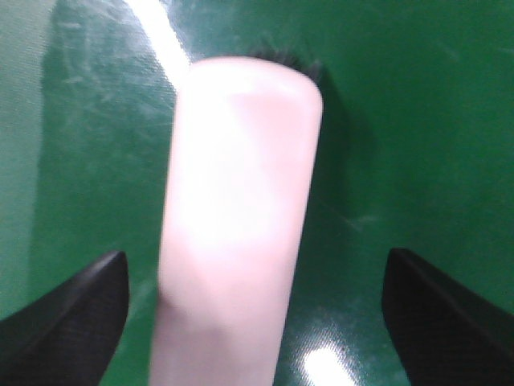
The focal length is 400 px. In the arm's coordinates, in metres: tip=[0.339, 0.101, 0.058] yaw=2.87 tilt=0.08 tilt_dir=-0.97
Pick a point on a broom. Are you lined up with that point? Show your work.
Broom: at (237, 226)
Spot straight below the gripper: (256, 280)
Offset right in the picture ≈ -0.005 m
Offset up in the picture ≈ 0.021 m
Picture right, in the arm's axes = (cos(yaw), sin(yaw)) = (cos(2.87), sin(2.87)) = (-0.963, 0.268)
Picture up, in the arm's axes = (-sin(yaw), cos(yaw)) = (-0.268, -0.963)
Move = offset right × picture right + offset up × picture up = -0.005 × (-0.963, 0.268) + 0.021 × (-0.268, -0.963) = (-0.001, -0.022) m
Goal = tip + move = (0.339, 0.101) + (-0.001, -0.022) = (0.338, 0.079) m
Length of the move = √((-0.001)² + (-0.022)²) = 0.022 m
Lined up (within 0.02 m)? 0.022 ≥ 0.02, so no
